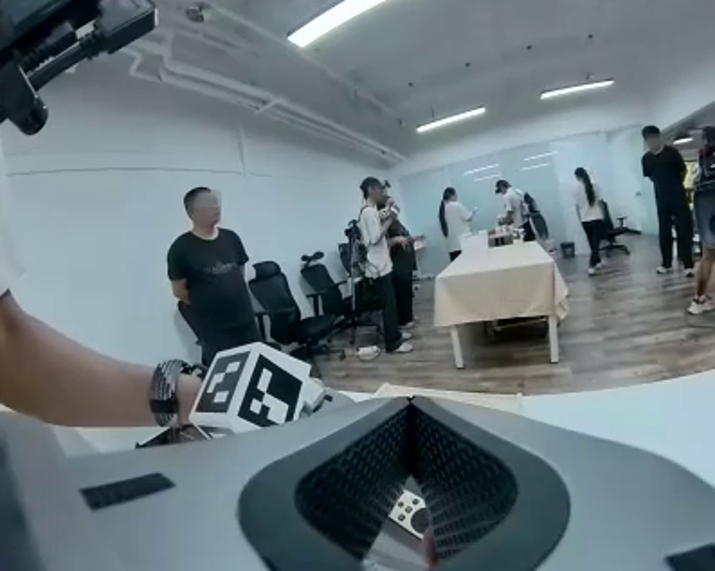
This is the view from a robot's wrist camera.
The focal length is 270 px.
Query: the depth at point (434, 362)?
[A] 352 centimetres
[B] 566 centimetres
[C] 908 centimetres
[D] 220 centimetres
Result: [D] 220 centimetres
Query: the depth at point (346, 328)?
[A] 373 centimetres
[B] 618 centimetres
[C] 135 centimetres
[D] 225 centimetres
Result: [A] 373 centimetres
Query: the depth at point (643, 364)?
[A] 60 centimetres
[B] 113 centimetres
Result: [B] 113 centimetres
Query: the depth at point (566, 202)?
[A] 405 centimetres
[B] 226 centimetres
[C] 127 centimetres
Result: [A] 405 centimetres
Query: the depth at point (370, 49)?
[A] 300 centimetres
[B] 178 centimetres
[C] 106 centimetres
Result: [A] 300 centimetres
Query: the depth at point (483, 391)?
[A] 600 centimetres
[B] 85 centimetres
[C] 164 centimetres
[D] 313 centimetres
Result: [C] 164 centimetres
Query: Is point (350, 208) less than 700 centimetres from the camera?
[A] No
[B] Yes
Result: [B] Yes
Query: Please give distance of point (370, 49) from point (346, 328).
[A] 387 centimetres
[B] 91 centimetres
[C] 188 centimetres
[D] 795 centimetres
Result: [A] 387 centimetres
